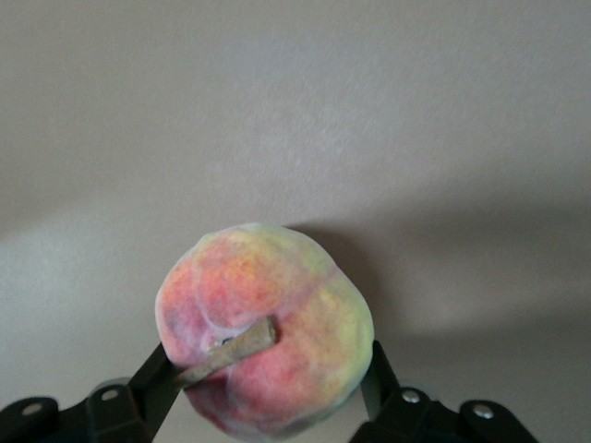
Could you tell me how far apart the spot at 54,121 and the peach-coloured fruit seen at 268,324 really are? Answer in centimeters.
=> 17.8 cm.
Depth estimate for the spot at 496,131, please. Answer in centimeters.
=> 14.1 cm.
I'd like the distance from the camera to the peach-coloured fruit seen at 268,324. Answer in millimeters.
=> 110 mm.
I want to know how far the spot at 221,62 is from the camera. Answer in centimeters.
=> 16.9 cm.
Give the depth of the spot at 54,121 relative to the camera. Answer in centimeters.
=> 19.8 cm.
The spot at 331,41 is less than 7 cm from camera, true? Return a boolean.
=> False
